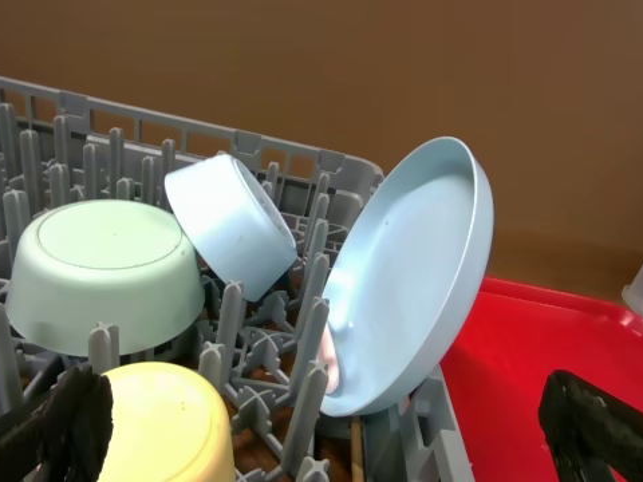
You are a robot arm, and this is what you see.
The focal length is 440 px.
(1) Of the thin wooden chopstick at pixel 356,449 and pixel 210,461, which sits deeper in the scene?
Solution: the thin wooden chopstick at pixel 356,449
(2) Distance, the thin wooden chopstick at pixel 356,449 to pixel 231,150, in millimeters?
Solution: 342 mm
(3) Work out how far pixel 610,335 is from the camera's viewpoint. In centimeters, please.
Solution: 47.4 cm
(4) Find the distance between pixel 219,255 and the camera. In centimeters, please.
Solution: 28.5 cm
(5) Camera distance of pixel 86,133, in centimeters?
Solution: 47.3 cm
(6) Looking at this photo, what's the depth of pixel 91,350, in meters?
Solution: 0.203 m
